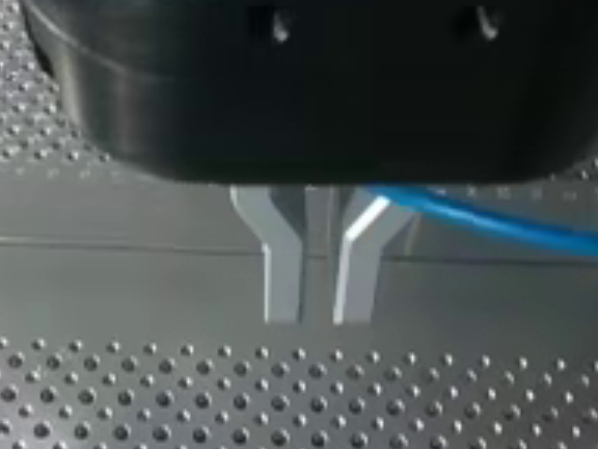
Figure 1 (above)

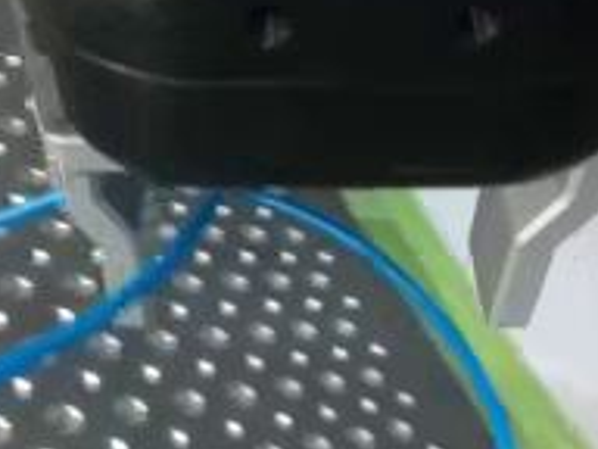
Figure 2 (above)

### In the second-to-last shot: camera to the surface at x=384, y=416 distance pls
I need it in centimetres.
48.7

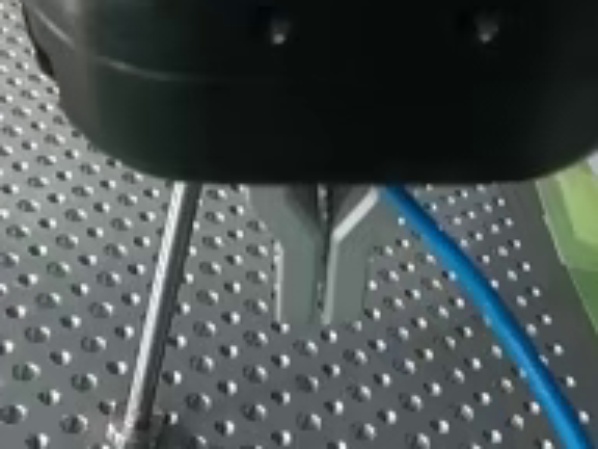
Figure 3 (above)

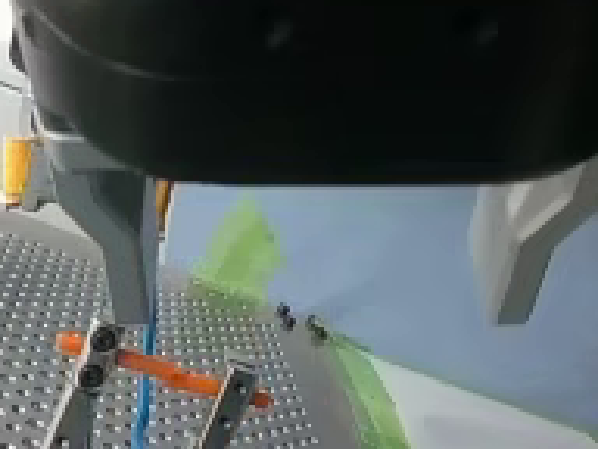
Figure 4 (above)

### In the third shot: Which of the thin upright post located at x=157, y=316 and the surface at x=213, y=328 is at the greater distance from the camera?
surface at x=213, y=328

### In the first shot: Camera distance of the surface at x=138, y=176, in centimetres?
58.1

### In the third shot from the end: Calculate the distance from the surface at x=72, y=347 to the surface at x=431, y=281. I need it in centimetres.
17.9

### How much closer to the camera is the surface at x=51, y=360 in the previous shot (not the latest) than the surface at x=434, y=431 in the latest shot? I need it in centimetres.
38.9

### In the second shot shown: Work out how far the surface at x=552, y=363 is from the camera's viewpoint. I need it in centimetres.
40.3

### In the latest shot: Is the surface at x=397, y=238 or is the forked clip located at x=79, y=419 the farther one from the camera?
surface at x=397, y=238

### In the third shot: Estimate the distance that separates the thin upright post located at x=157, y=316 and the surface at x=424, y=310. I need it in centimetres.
16.2

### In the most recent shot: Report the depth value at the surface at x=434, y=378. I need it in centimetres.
92.5

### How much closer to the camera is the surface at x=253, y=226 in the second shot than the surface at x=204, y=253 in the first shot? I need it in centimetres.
21.2

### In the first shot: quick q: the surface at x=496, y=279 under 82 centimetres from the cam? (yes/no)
yes

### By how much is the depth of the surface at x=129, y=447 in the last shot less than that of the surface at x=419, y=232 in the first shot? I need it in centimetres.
8.8

